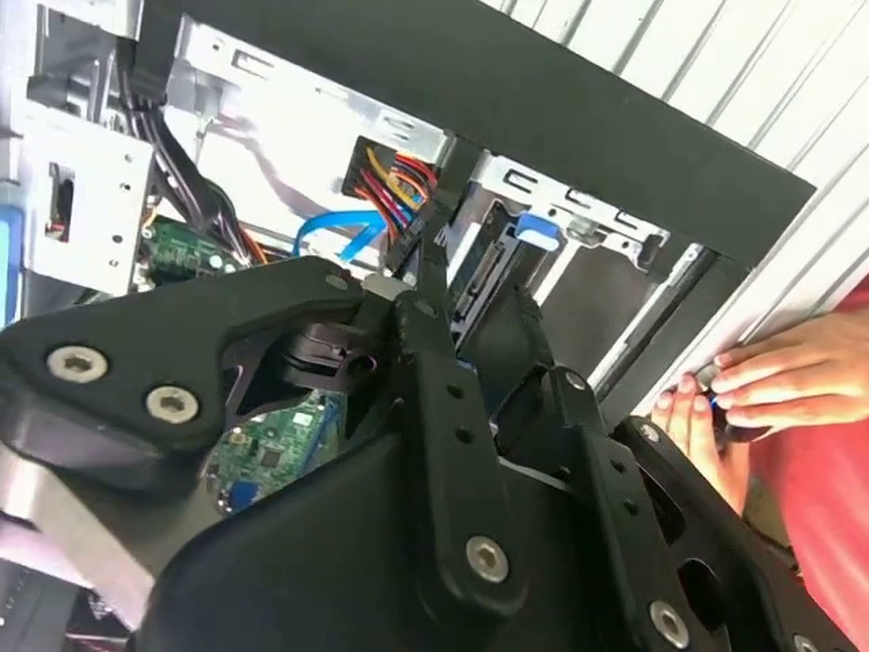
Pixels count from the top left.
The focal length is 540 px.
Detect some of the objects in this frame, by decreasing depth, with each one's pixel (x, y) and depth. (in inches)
1. green circuit board: [258, 458], 18.1 in
2. green circuit board: [174, 253], 13.6 in
3. blue flat cable: [372, 231], 11.8 in
4. blue flat cable: [348, 218], 9.4 in
5. black cable bundle: [204, 205], 8.9 in
6. silver metal bracket: [584, 220], 8.1 in
7. multicolored wire bundle: [398, 193], 8.0 in

